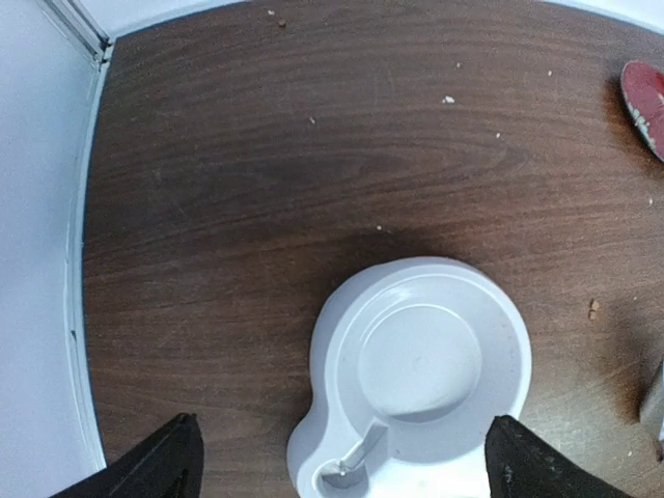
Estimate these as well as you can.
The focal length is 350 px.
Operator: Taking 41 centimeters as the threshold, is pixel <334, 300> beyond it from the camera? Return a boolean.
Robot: False
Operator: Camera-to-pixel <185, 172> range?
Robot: About 28.1 centimeters
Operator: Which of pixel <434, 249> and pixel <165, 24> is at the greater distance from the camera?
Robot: Pixel <165, 24>
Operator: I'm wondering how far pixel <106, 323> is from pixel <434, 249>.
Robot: About 29.0 centimeters
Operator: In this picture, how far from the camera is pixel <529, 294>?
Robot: About 26.1 centimeters
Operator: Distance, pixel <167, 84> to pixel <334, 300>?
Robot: About 27.7 centimeters
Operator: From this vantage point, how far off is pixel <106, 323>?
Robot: About 26.1 centimeters
